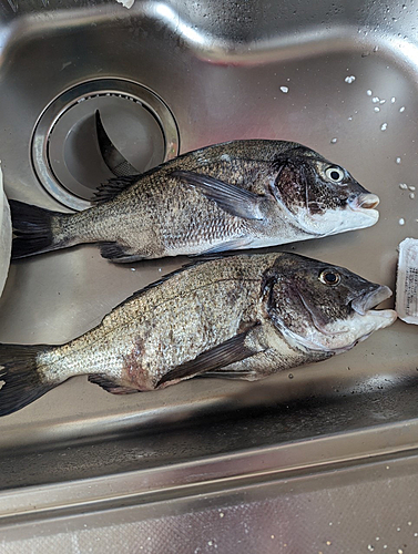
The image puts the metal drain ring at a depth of 80 centimeters.
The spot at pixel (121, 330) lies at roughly 66 centimeters from the camera.
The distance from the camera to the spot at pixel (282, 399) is 72 centimeters.
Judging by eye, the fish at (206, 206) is 68 centimeters from the camera.
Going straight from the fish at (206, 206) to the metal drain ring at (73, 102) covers 25 centimeters.
